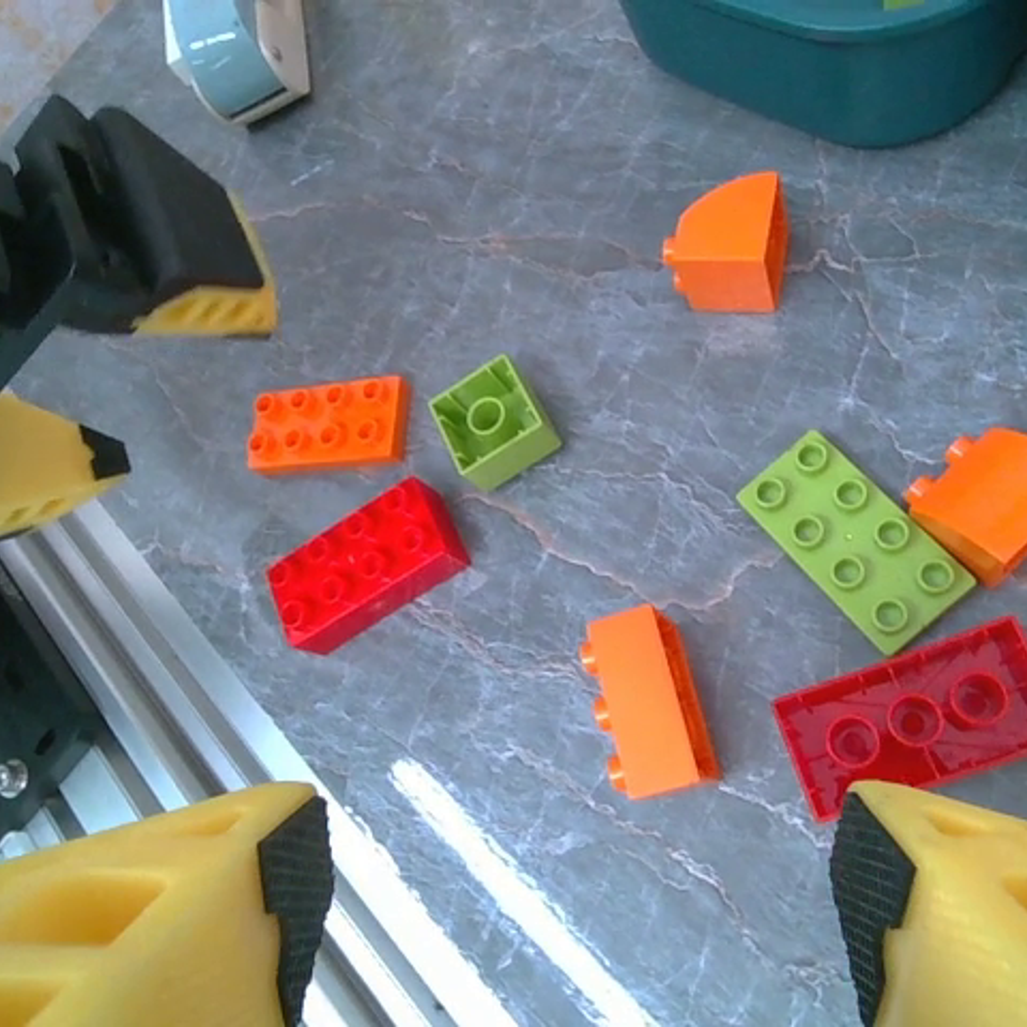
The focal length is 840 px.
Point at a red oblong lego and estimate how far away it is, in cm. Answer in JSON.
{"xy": [966, 704], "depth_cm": 20.5}
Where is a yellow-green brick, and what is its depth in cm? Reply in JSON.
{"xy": [856, 544], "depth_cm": 23.5}
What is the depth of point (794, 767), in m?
0.210
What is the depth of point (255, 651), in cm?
30.3
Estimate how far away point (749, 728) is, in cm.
23.8
